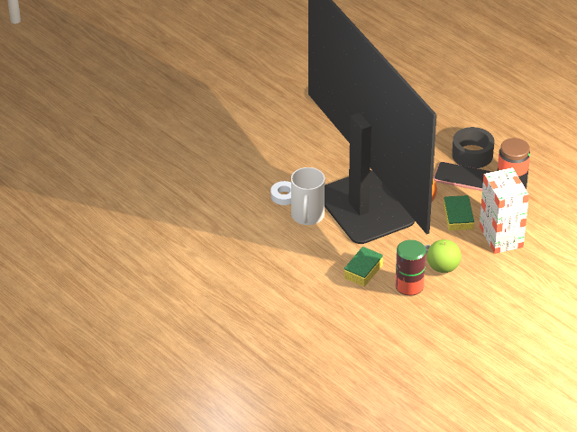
1. How far into the scene is the mug at 307,195, counting from the camera? (Unit: m)
4.29 metres
2. In three-dimensional space, how far apart are the mug at 307,195 and the box at 503,211? (Unit: m)
0.46 metres
3. From this vantage point, how far off is the box at 503,211? (Unit: m)
4.19 metres
4. Which one is more distant from the lens: pixel 502,76 or pixel 474,426?
Pixel 502,76
5. Distance from camera to pixel 483,226: does it exceed 9.2 metres? (Y/N)
N
6. Compute the depth of pixel 202,315 in camera coordinates. (Unit: m)
4.15 metres
7. Is the phone at 460,175 at less than 11 metres from the camera? (Y/N)
Y
8. How far is the phone at 460,175 located from pixel 474,426? (Unit: m)
0.79 metres
